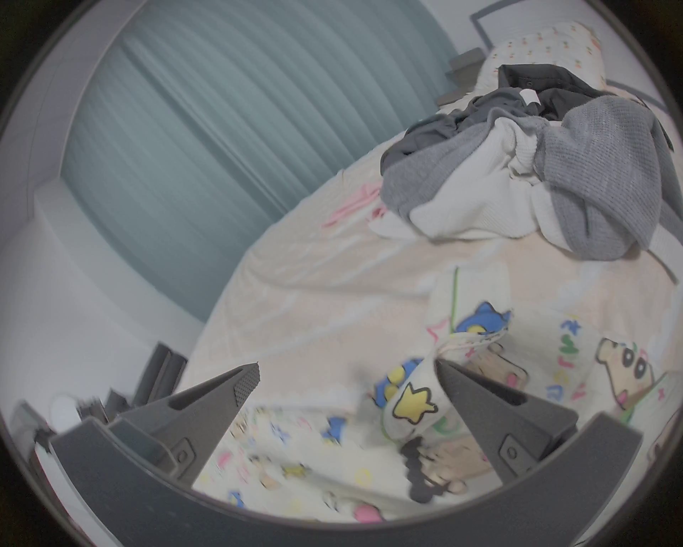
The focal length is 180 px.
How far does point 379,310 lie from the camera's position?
17.0 cm

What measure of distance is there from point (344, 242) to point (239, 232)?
1279mm

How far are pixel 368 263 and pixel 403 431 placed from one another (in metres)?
0.183

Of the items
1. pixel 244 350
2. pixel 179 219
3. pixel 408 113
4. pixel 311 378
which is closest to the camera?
pixel 311 378

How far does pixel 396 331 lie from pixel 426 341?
0.106 ft

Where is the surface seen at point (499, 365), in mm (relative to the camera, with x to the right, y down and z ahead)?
(85, 49, 73)

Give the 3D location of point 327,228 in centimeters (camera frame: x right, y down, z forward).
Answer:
(-3.1, -10.6, 42.1)

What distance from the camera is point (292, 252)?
0.465 meters

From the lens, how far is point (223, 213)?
118.7 centimetres

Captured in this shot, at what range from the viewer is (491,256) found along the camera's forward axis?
12.9 centimetres

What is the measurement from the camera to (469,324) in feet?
0.324

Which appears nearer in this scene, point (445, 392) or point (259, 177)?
point (445, 392)

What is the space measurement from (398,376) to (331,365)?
0.077 m

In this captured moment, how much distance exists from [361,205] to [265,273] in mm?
321

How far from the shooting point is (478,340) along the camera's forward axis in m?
0.090

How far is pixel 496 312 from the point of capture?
9.1 centimetres

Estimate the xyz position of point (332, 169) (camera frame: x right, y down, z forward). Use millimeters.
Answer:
(-58, -673, 1094)

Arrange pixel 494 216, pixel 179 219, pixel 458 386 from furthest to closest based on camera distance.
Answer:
pixel 179 219, pixel 494 216, pixel 458 386

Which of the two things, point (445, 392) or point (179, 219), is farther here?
point (179, 219)

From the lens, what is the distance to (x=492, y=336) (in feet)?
0.281

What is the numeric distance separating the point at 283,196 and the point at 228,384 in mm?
1290

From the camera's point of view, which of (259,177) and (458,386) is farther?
(259,177)

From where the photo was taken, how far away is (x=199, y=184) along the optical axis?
40.59 inches
